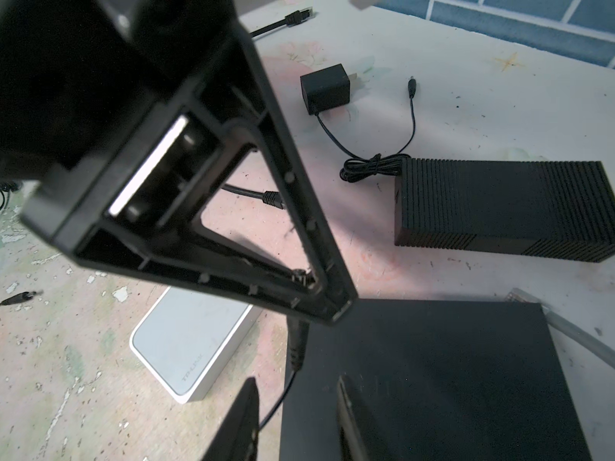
[request] If this photo were placed immediately to the left of another photo, would the flat black switch @ x=437, y=379 be closer to the join than to this photo's outer edge?
Options: yes | no
[reply] yes
[request] If you stood in front of the camera facing into its lens, which hand would be on the side of the white box @ x=193, y=350: left or right?
Options: right | left
[reply] right
